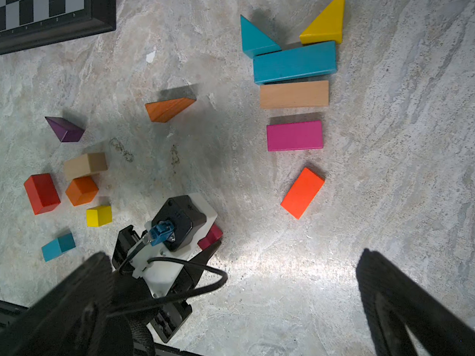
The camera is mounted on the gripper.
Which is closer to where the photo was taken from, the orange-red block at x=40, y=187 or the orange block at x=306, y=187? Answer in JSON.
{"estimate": "orange block"}
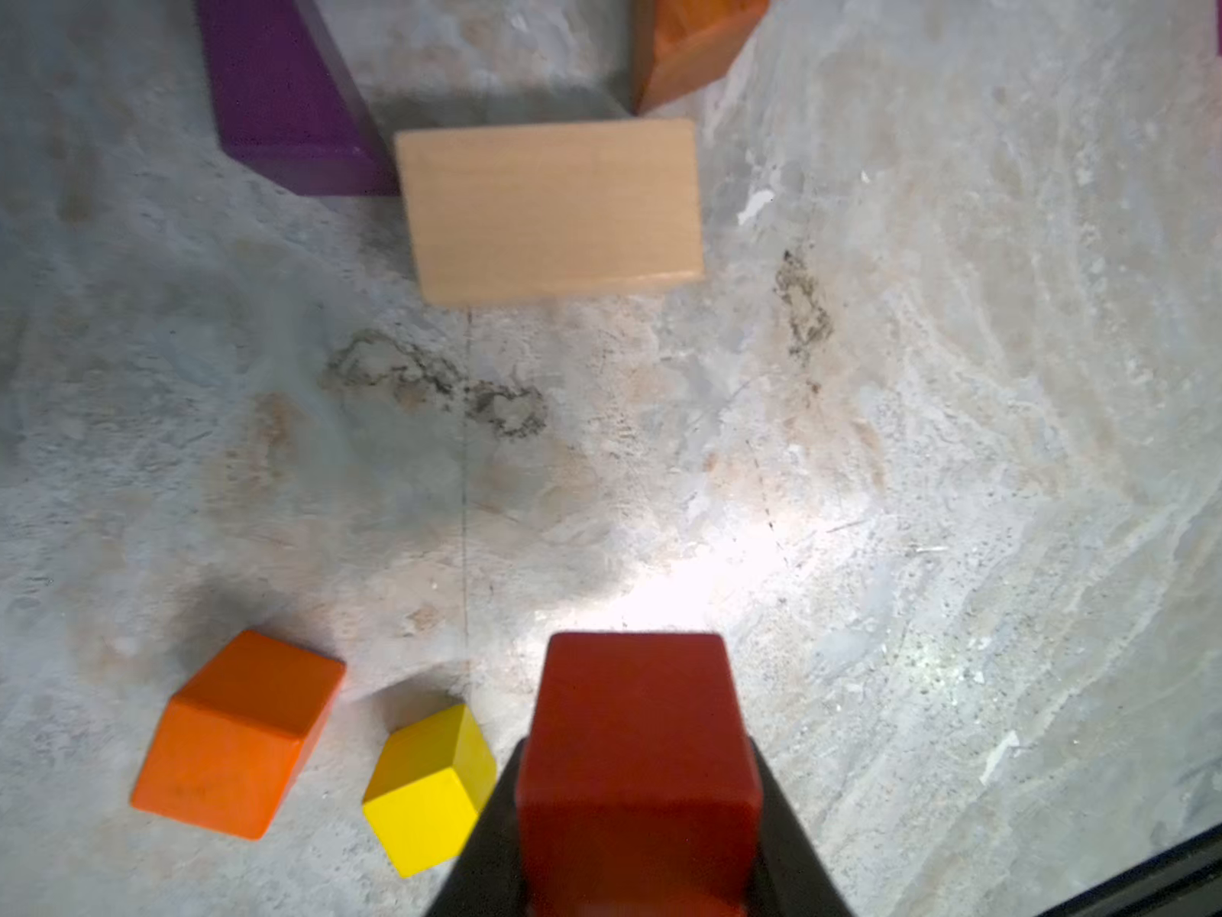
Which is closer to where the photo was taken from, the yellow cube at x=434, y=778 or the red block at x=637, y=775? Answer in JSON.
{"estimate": "red block"}
